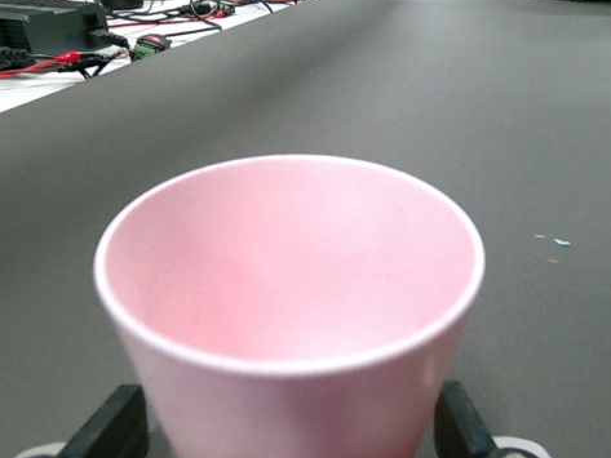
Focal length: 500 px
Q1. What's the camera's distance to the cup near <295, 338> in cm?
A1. Its depth is about 16.0 cm.

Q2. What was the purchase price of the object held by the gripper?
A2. The purchase price cannot be determined from the photo.

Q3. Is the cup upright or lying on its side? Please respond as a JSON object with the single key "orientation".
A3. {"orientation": "upright"}

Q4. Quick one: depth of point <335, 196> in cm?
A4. Depth: 13.3 cm.

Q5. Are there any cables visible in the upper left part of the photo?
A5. Yes, several cables are visible in the upper left part of the photo.

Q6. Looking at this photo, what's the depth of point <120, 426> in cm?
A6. The camera is 13.4 cm from point <120, 426>.

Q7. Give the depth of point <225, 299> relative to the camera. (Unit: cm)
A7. About 14.2 cm from the camera.

